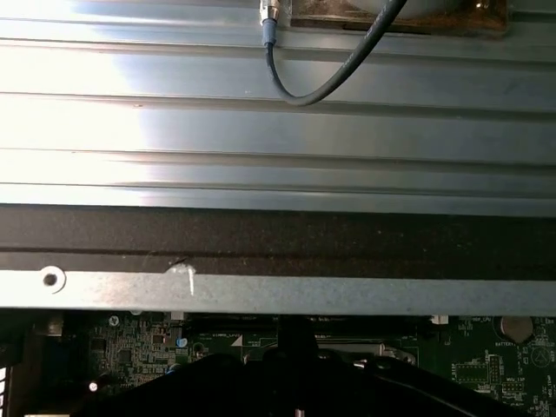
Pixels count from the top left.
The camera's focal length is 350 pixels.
Please tell me the depth of pixel <37, 92> as seen from the camera. No need to be exact. Use a full sentence.
Pixel <37, 92> is at a depth of 24 centimeters.
I want to know how far pixel <493, 322> is from the camera. No need to be exact. Use a full sentence.
The picture puts pixel <493, 322> at a depth of 21 centimeters.
Check if pixel <530, 153> is closer to camera than pixel <525, 379>. True or false?
False
Find the depth of pixel <50, 67>. No need to be exact. Use a full sentence.
Pixel <50, 67> sits 24 centimeters from the camera.
How far is pixel <201, 165> from where the picture was taken? No need to be exact. Use a full sentence.
Pixel <201, 165> sits 24 centimeters from the camera.
distance camera pixel <219, 161>
No need to be exact. Use a full sentence.
Along the camera's viewing axis, pixel <219, 161> is 25 centimeters out.
